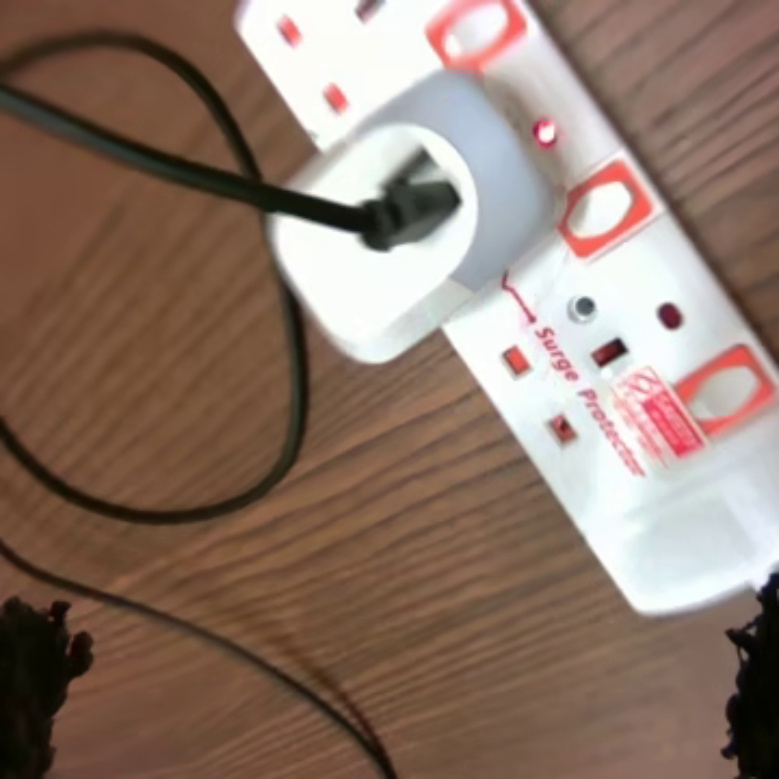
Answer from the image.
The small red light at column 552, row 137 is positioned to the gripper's right.
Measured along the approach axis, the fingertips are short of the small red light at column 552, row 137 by 4.3 in.
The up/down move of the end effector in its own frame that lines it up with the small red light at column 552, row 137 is 2.2 in up.
